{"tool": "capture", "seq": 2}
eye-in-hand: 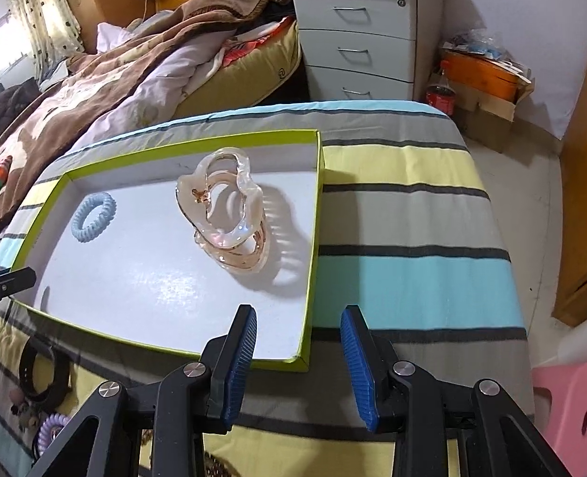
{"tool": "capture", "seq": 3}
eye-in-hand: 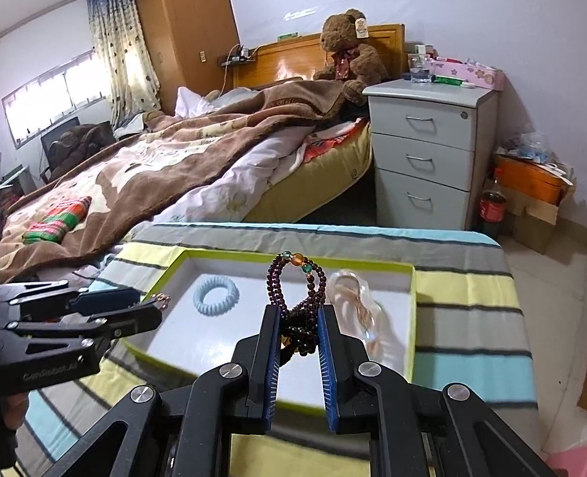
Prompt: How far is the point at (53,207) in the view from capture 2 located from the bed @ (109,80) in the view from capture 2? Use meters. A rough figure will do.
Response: 0.85 m.

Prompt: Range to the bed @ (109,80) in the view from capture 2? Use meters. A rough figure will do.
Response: 0.77 m.

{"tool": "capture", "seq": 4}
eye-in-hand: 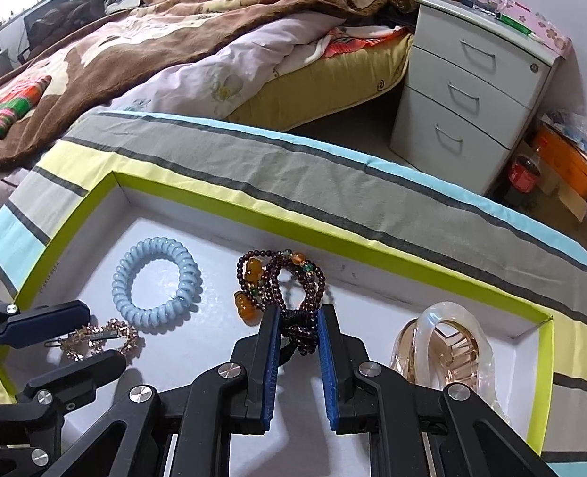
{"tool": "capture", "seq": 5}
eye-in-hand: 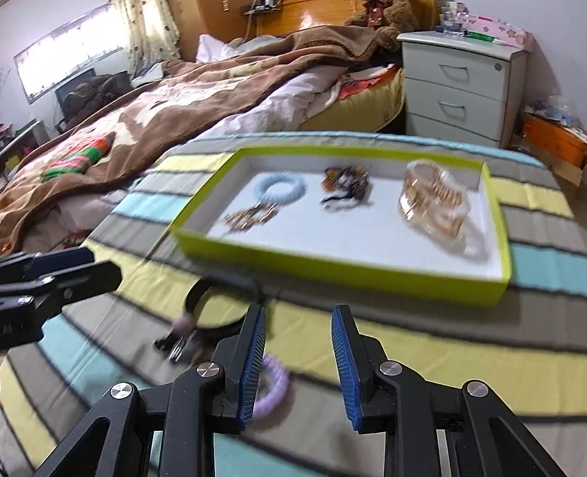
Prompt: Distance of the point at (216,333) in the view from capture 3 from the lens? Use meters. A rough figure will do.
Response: 0.28 m.

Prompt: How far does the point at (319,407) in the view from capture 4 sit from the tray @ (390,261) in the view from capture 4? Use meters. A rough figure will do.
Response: 0.07 m.

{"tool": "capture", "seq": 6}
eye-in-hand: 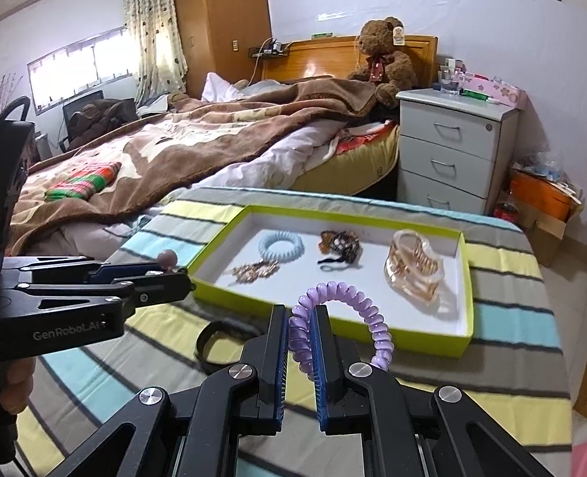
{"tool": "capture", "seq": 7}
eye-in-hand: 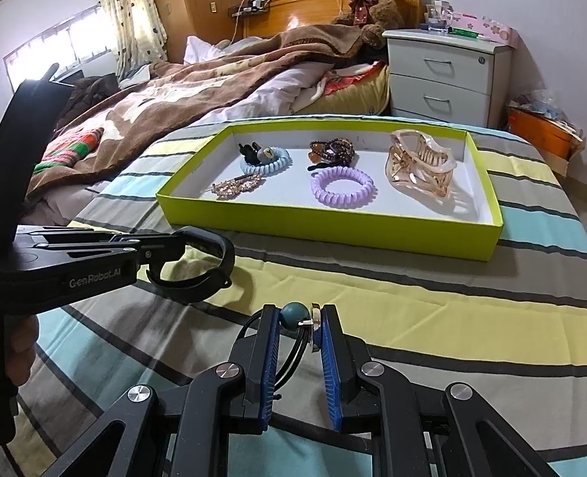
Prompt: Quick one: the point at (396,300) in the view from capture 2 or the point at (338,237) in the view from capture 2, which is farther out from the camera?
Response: The point at (338,237) in the view from capture 2.

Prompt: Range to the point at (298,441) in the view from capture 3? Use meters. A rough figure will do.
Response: 0.18 m.

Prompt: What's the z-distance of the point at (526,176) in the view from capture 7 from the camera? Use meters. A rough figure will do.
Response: 0.23 m.

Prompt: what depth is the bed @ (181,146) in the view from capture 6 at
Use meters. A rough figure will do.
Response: 0.88 m.

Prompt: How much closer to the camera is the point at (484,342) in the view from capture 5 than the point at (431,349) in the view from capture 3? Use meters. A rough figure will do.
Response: 0.07 m.

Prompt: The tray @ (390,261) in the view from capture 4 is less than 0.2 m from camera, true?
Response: Yes.

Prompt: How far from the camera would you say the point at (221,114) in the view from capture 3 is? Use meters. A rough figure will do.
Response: 1.33 m.

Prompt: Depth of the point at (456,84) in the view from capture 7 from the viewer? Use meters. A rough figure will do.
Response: 0.72 m.

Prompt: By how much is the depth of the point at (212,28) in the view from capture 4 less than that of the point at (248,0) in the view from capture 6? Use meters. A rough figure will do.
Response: 1.09 m.

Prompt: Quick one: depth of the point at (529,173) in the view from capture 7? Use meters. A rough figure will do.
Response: 0.23 m.

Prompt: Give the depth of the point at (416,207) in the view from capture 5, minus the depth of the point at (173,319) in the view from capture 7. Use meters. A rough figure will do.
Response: 0.04 m.

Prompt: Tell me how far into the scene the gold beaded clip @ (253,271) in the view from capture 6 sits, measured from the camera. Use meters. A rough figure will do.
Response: 0.32 m.

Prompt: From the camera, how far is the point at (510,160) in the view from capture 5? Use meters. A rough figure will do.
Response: 0.28 m.

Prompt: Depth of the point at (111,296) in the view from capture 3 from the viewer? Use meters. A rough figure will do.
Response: 0.19 m.

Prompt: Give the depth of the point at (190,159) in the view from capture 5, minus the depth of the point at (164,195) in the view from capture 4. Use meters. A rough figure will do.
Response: 0.26 m.

